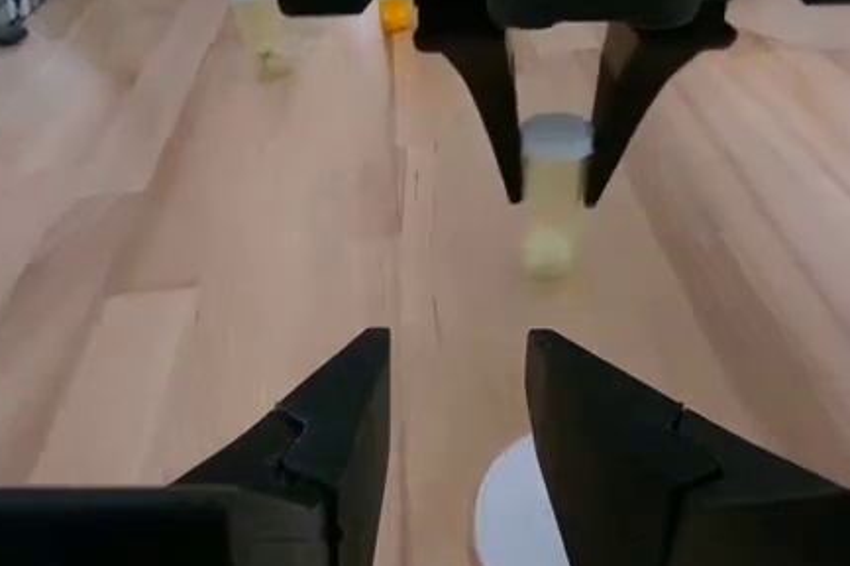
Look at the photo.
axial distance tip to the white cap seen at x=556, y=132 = 136 millimetres
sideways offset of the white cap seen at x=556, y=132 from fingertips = right by 43 millimetres
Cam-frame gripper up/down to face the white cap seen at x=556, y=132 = up
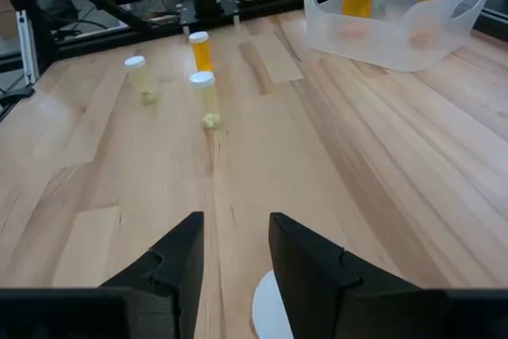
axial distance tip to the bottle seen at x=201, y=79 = 235 millimetres
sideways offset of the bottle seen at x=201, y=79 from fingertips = left by 22 millimetres
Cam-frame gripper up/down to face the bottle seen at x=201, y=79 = up
